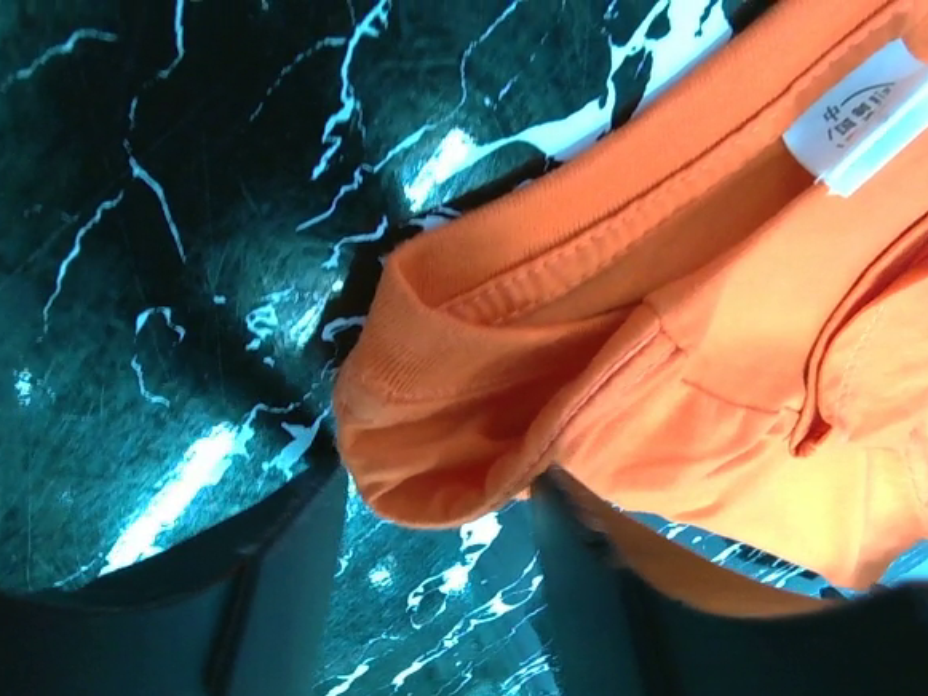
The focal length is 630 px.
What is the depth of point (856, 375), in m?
0.199
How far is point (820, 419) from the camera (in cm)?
20.5
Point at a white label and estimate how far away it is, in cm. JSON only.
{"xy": [871, 136], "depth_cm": 11.2}
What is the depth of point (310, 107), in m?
0.088
